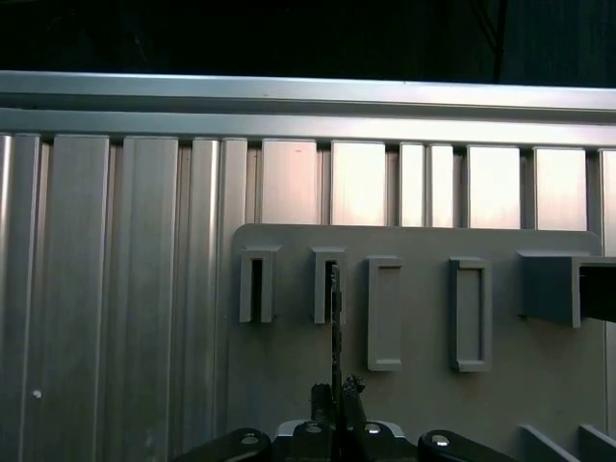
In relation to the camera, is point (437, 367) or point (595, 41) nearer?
point (437, 367)

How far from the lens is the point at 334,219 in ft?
0.71

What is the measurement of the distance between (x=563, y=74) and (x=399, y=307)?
120.4 centimetres

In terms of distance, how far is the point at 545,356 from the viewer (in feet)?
0.68

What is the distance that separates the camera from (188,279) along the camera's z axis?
0.698 ft

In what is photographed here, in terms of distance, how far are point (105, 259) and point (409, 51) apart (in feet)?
3.53

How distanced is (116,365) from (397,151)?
20.0cm

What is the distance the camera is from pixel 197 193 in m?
0.22

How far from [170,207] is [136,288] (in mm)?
49

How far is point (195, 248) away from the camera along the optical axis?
214 millimetres

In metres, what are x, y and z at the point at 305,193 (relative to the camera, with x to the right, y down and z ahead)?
(-0.001, -0.024, 0.216)

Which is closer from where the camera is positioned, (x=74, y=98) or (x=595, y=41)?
(x=74, y=98)

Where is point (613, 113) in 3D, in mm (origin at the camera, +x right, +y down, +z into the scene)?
(181, -73, 223)

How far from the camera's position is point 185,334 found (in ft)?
0.69

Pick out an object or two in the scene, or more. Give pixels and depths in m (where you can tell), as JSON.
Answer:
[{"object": "slot block", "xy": [326, 283]}, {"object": "ram", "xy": [334, 319], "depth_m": 0.165}]

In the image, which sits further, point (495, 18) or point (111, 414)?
point (495, 18)

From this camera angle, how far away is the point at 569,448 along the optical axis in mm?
206

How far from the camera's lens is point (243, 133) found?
8.56 inches
